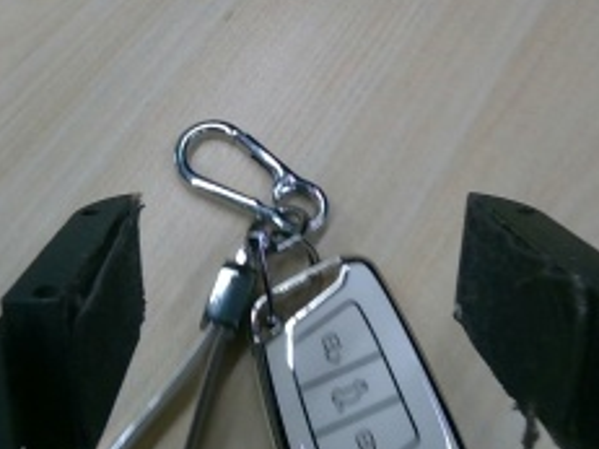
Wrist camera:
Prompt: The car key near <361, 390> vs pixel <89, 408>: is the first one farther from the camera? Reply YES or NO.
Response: YES

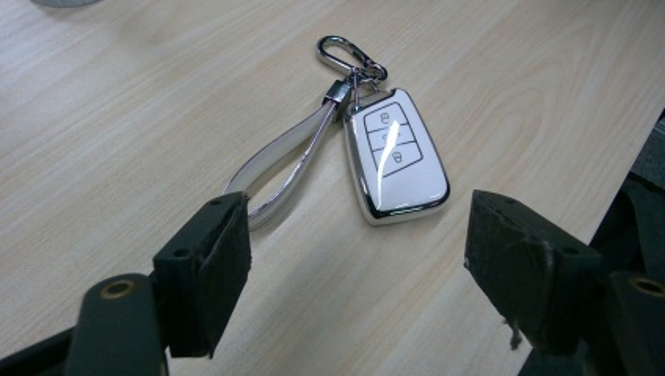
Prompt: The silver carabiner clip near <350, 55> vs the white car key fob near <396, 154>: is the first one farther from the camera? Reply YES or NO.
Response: YES

